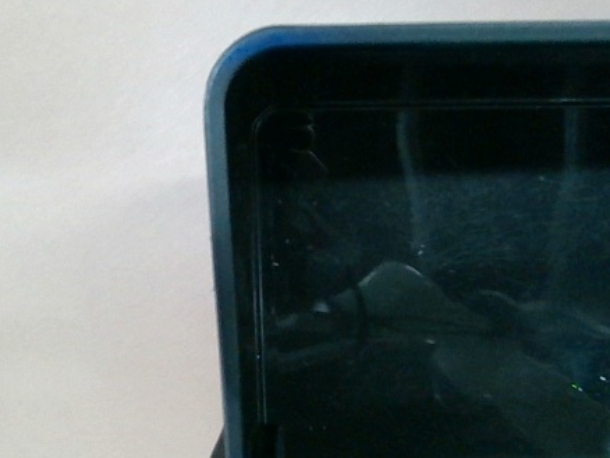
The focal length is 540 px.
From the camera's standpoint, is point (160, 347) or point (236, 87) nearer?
point (236, 87)

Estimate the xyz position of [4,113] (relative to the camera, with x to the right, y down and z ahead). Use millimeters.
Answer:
(-175, -67, 311)

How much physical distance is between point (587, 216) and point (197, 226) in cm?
20.3

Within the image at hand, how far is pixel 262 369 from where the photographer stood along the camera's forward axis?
20.3 centimetres

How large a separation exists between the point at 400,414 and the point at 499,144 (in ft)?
0.39

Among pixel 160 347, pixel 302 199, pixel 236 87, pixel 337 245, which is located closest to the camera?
pixel 236 87

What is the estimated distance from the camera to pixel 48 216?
31.2 cm

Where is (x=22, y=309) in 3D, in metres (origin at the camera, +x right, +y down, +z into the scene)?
(-0.172, 0.049, 0.320)

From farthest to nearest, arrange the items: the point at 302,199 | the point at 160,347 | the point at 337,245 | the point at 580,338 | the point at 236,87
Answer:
the point at 160,347
the point at 580,338
the point at 337,245
the point at 302,199
the point at 236,87

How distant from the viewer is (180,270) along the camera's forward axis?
0.998 ft

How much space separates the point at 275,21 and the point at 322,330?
0.541ft

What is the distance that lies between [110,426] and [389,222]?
0.702ft

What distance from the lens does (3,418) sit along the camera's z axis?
32.9 centimetres

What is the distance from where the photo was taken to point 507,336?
9.31 inches

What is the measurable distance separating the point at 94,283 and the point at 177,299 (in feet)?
0.17

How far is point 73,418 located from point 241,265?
259mm

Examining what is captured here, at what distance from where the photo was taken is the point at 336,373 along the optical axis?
0.708 feet

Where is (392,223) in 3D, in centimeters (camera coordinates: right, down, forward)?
(3.9, -0.2, 24.2)

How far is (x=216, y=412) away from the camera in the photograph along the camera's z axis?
1.016ft

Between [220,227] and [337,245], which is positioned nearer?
[220,227]

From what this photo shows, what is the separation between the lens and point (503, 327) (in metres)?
0.24

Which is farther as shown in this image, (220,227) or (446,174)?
(446,174)

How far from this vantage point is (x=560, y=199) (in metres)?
0.26
